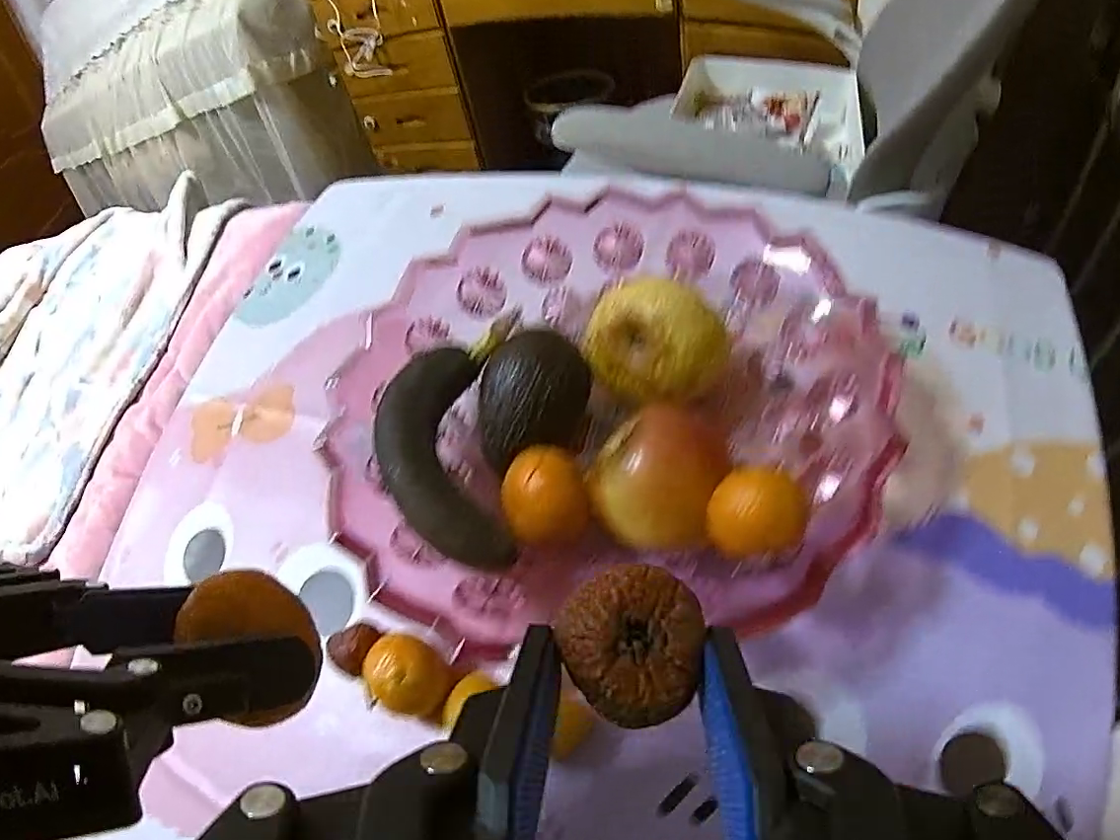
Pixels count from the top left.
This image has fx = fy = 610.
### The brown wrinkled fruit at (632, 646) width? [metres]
Around 0.028 m

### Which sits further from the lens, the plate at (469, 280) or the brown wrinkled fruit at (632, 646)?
The plate

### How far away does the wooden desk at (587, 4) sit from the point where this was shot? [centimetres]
Around 85.9 cm

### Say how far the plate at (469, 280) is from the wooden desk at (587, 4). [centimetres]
Around 93.7 cm

